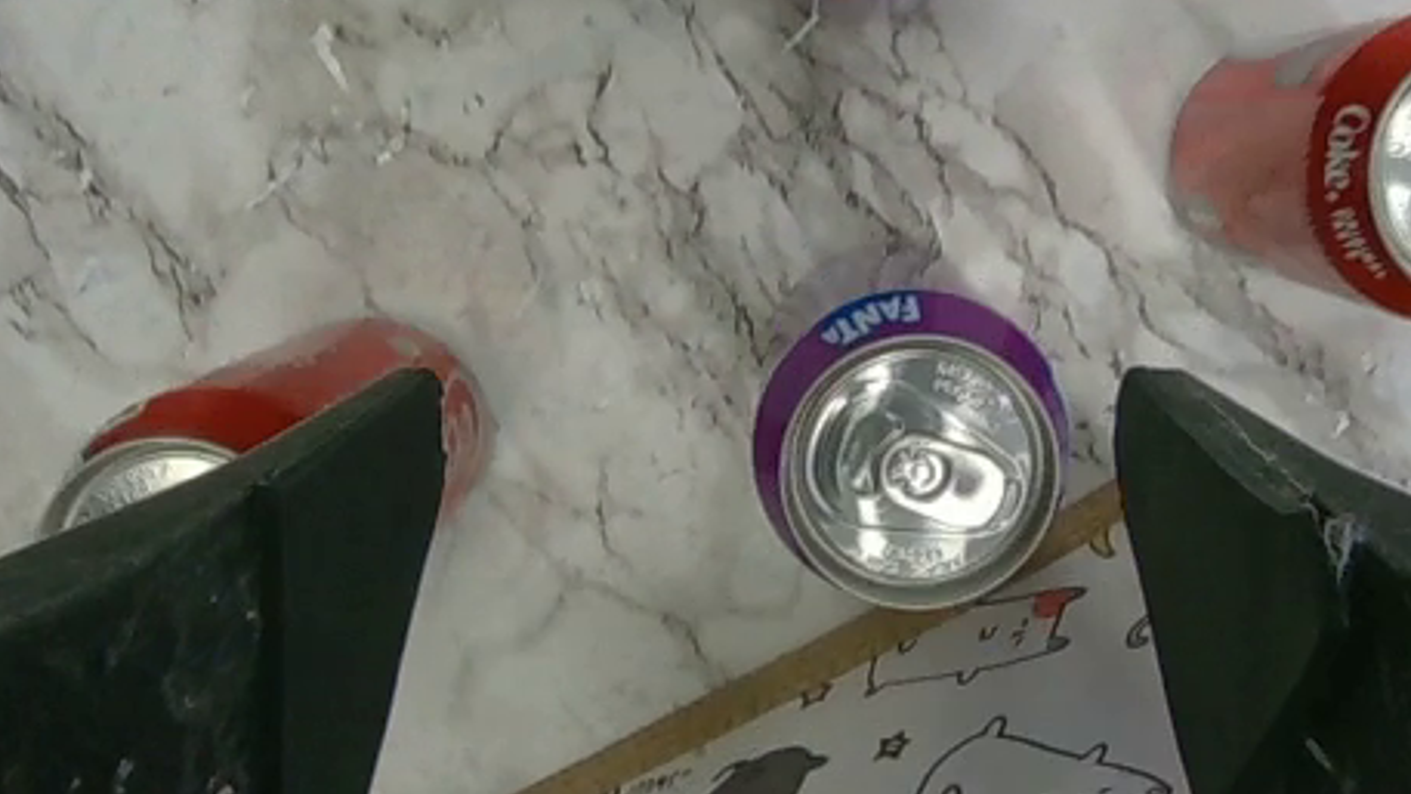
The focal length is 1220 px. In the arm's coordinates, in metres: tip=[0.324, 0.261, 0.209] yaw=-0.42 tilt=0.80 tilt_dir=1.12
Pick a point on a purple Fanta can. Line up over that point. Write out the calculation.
Purple Fanta can: at (915, 464)
Spot straight below the gripper: (775, 249)
Offset right in the picture: about 0.026 m
Offset up in the picture: about -0.032 m
Picture right, in the arm's axes = (cos(yaw), sin(yaw)) = (cos(-0.42), sin(-0.42)) = (0.913, -0.408)
Picture up, in the arm's axes = (-sin(yaw), cos(yaw)) = (0.408, 0.913)
Move = offset right * picture right + offset up * picture up = 0.026 * (0.913, -0.408) + (-0.032) * (0.408, 0.913) = (0.011, -0.040) m
New position = tip + move = (0.324, 0.261) + (0.011, -0.040) = (0.335, 0.221) m
Length of the move = sqrt(0.011^2 + (-0.040)^2) = 0.041 m
Lined up to begin with (within 0.02 m)? 0.041 >= 0.02, so no
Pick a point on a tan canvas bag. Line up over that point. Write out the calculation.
Tan canvas bag: at (770, 690)
Spot straight below the gripper: (775, 249)
Offset right in the picture: about -0.002 m
Offset up in the picture: about -0.127 m
Picture right, in the arm's axes = (cos(yaw), sin(yaw)) = (cos(-0.42), sin(-0.42)) = (0.913, -0.408)
Picture up, in the arm's axes = (-sin(yaw), cos(yaw)) = (0.408, 0.913)
Move = offset right * picture right + offset up * picture up = -0.002 * (0.913, -0.408) + (-0.127) * (0.408, 0.913) = (-0.054, -0.115) m
New position = tip + move = (0.324, 0.261) + (-0.054, -0.115) = (0.270, 0.146) m
Length of the move = sqrt((-0.054)^2 + (-0.115)^2) = 0.127 m
Lined up to begin with (within 0.02 m)? 0.127 >= 0.02, so no
